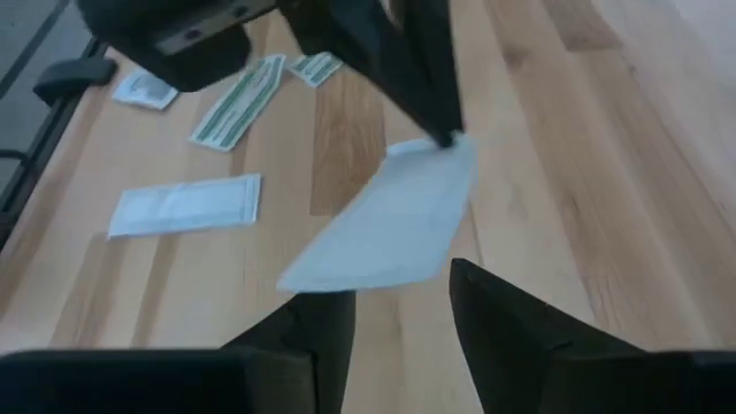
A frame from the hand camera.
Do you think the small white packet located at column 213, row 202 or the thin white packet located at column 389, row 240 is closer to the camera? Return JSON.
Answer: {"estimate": "thin white packet"}
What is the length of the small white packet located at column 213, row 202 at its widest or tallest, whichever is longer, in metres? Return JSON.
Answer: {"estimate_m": 0.091}
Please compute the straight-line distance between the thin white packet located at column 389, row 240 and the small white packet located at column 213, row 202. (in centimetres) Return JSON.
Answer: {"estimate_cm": 15.7}
